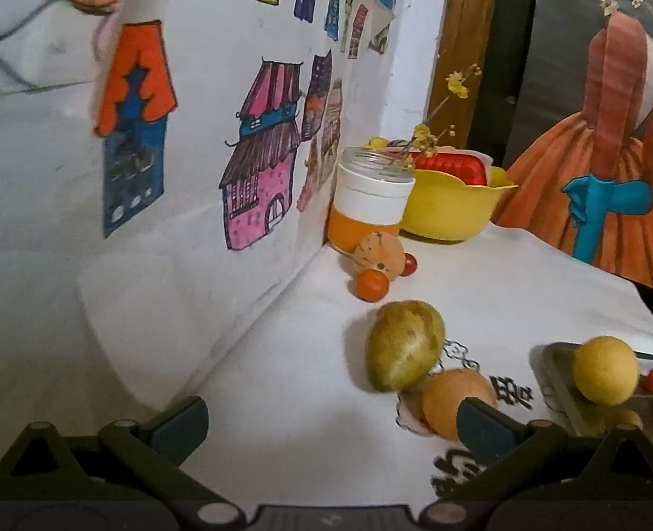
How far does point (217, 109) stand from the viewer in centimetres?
16.9

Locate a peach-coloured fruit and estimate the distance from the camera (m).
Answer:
(378, 255), 0.360 m

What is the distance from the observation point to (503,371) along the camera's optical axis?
288mm

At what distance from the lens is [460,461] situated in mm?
203

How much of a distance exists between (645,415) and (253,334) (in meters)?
0.353

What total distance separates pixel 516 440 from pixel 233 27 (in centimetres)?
19.8

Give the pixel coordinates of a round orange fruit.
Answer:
[455,404]

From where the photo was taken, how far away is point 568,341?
1.122 ft

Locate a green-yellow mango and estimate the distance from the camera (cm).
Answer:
(405, 344), 23.5 cm

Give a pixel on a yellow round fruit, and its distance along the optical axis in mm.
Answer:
(605, 371), 240 mm

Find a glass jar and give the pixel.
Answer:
[371,199]

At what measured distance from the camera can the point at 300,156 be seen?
264 mm

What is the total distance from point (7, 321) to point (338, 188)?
34.9 centimetres

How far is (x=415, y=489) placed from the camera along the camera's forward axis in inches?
7.20

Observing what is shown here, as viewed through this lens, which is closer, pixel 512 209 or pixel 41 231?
pixel 41 231

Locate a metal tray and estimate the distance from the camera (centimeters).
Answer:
(561, 383), 26.4 centimeters

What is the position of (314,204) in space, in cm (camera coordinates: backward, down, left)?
(-35.2, -5.5, 1.0)

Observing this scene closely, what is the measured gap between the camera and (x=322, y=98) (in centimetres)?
27.5

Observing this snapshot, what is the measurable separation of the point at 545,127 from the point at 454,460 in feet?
2.607

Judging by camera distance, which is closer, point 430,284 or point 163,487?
point 163,487

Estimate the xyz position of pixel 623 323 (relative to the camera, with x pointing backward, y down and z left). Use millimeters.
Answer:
(-394, 64, -383)

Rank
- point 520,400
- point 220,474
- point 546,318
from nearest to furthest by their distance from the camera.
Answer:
point 220,474, point 520,400, point 546,318

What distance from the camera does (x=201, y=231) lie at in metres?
0.189
